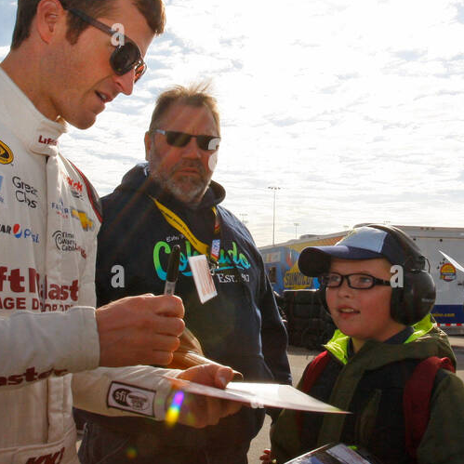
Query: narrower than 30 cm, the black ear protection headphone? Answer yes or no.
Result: Yes.
